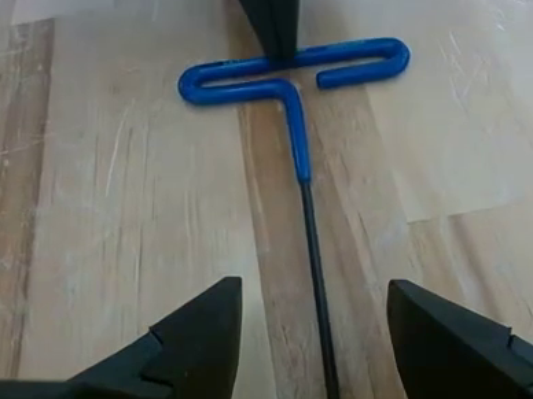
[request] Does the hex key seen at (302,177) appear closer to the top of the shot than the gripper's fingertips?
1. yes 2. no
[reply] 1
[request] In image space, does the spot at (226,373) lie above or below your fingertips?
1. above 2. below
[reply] 2
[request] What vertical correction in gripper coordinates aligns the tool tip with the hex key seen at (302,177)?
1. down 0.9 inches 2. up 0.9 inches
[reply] 2
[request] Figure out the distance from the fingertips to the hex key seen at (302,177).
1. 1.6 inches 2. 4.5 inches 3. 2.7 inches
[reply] 1
